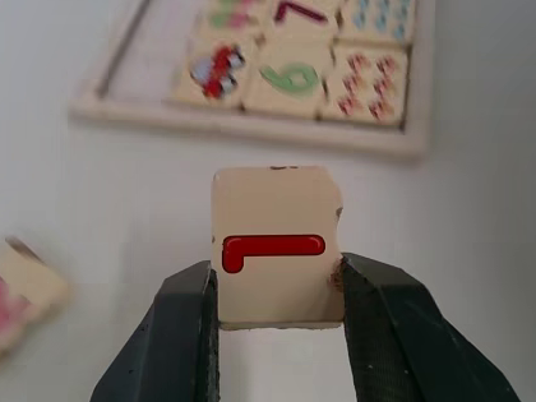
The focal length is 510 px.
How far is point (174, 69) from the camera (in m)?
0.191
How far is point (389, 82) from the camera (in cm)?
17.7
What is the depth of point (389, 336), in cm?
7.2
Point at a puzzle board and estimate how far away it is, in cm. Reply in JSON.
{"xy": [255, 126], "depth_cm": 17.3}
